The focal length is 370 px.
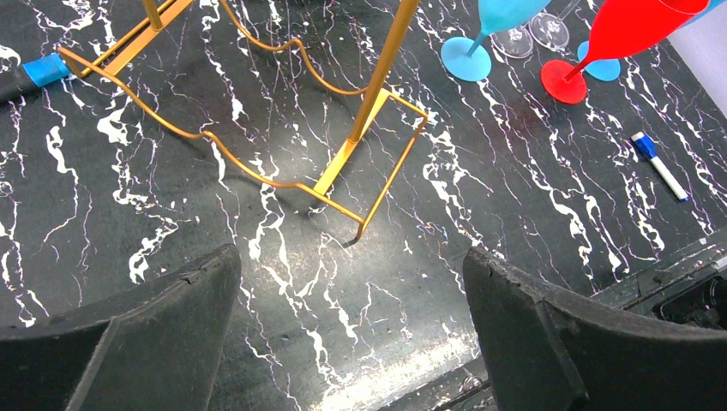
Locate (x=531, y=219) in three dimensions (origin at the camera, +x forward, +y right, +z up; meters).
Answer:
(0.449, 0.212, -0.013)

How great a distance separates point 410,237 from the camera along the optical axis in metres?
0.41

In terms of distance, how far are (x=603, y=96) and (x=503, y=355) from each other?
584mm

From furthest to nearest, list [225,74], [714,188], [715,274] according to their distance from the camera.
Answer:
[714,188] → [715,274] → [225,74]

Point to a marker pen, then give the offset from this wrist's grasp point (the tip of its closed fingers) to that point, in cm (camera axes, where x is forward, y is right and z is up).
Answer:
(658, 164), offset (36.4, 42.6, 8.0)

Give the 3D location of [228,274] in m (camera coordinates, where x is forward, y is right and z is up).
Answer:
(0.134, -0.047, -0.024)

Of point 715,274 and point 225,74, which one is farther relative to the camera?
point 715,274

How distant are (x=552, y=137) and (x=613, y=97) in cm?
14.8

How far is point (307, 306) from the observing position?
1.189ft

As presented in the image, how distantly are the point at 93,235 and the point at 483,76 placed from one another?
0.50m

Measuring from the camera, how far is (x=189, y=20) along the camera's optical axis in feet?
1.44

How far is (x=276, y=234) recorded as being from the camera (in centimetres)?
37.9

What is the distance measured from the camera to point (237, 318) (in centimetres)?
34.6

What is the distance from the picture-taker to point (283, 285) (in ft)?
1.19

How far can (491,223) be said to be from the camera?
1.429ft

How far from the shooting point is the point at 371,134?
1.447 ft

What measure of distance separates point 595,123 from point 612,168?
7.0 centimetres

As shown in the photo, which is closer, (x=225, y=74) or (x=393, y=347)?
(x=393, y=347)
